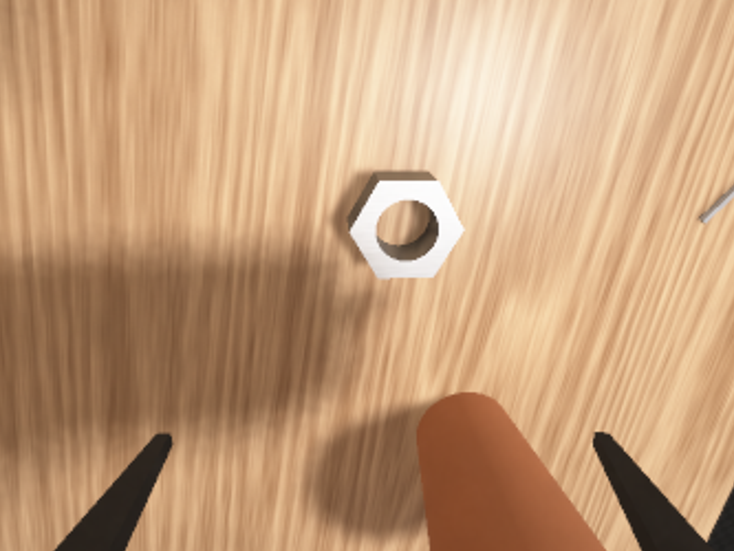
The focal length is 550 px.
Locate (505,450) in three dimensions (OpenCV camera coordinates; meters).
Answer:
(0.055, 0.070, 0.218)

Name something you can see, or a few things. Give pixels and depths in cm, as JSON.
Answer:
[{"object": "nut", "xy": [424, 245], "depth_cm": 22.3}, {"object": "cup", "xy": [494, 492], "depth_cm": 19.5}]

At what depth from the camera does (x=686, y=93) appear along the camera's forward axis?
0.728 ft

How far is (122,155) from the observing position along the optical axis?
213 millimetres

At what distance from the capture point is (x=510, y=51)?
0.21 metres

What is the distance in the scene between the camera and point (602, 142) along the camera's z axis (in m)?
0.23

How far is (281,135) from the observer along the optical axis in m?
0.21

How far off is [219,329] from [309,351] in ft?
0.13

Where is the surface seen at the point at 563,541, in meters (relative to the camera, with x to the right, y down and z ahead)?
(0.061, 0.083, 0.171)

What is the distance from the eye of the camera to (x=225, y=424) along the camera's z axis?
0.851ft

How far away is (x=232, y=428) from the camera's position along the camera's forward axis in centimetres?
26.0

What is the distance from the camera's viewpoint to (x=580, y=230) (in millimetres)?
239
